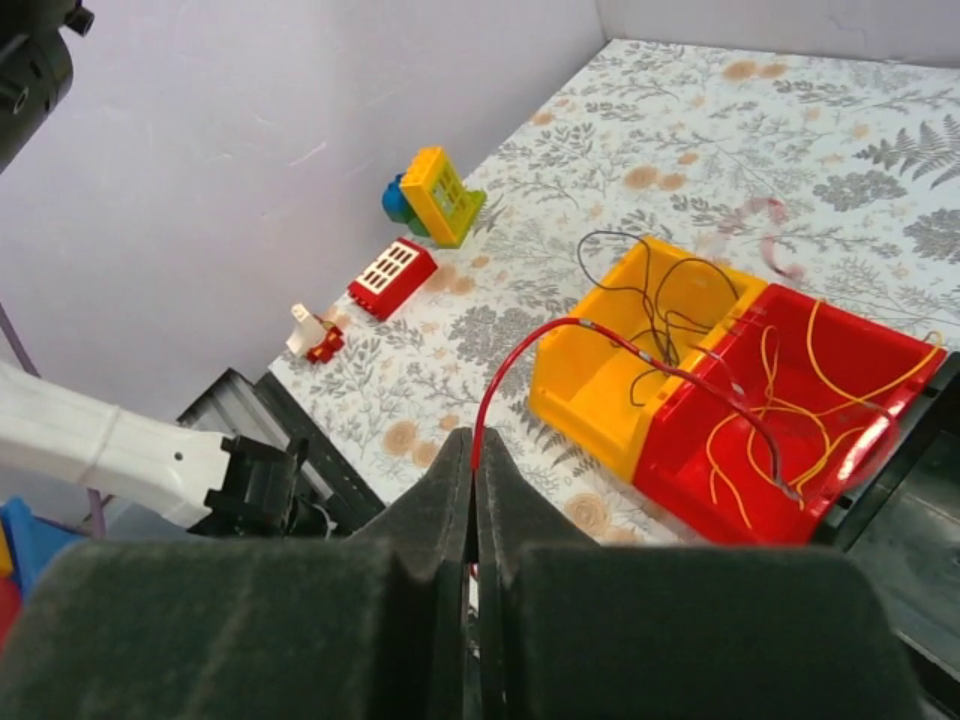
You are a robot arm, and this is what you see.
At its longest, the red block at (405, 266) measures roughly 10 cm.
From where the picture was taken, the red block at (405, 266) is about 71 cm away.
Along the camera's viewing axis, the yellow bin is 54 cm out.
